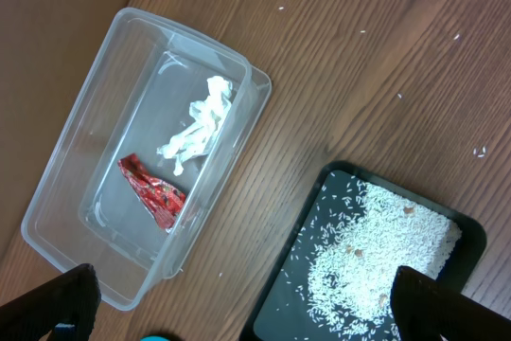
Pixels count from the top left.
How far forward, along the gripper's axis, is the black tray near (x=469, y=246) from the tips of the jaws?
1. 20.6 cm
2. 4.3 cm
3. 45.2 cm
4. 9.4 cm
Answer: 1. 20.6 cm
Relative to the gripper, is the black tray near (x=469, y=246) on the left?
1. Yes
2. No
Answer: 2. No
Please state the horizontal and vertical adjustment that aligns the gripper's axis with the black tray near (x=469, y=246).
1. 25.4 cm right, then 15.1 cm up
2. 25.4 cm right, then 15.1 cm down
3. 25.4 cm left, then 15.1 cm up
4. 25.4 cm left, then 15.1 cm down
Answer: 2. 25.4 cm right, then 15.1 cm down
